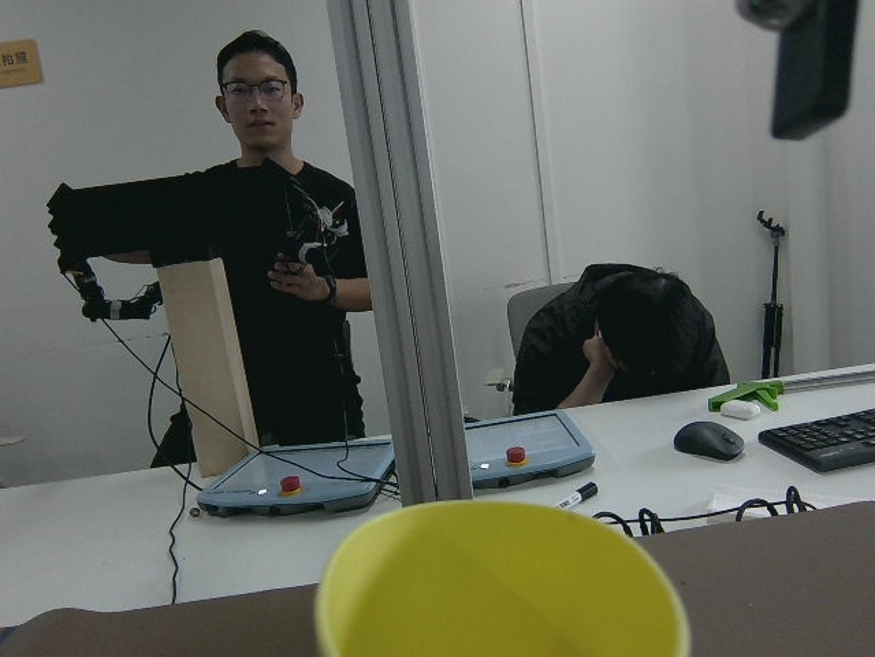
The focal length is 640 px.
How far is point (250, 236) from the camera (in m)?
1.11
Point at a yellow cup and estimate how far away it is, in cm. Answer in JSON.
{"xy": [439, 578], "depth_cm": 15.7}
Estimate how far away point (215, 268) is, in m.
1.14
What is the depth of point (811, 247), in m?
2.17
